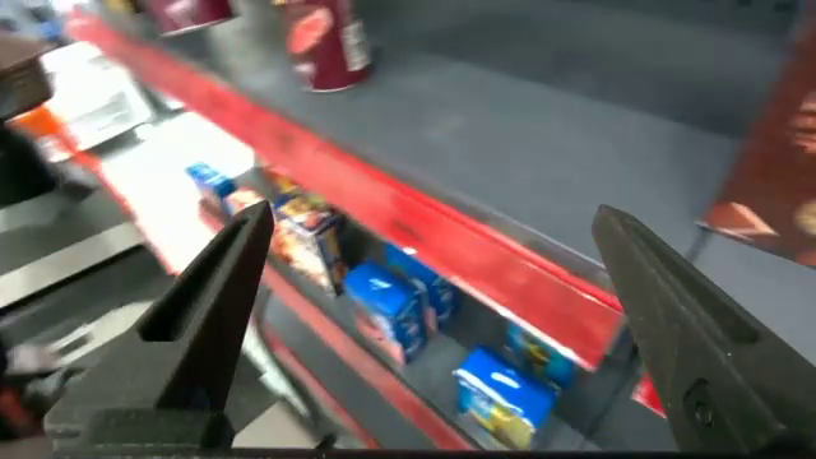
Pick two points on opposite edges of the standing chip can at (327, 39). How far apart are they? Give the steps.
True span: about 6.2 cm
Edge pixels: (287, 51), (363, 29)
Apparent span = sqrt((363 - 287)^2 + (51 - 29)^2) = 79 px
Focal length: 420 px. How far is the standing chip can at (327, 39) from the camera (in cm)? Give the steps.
Distance from the camera = focal length * true span / apparent span = 420 * 6.2 / 79 = 33.0 cm
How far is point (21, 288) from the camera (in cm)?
41.0
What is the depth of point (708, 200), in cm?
20.9
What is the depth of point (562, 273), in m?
0.197
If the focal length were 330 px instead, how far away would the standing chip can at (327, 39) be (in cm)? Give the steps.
Distance from the camera = focal length * true span / apparent span = 330 * 6.2 / 79 = 25.9 cm
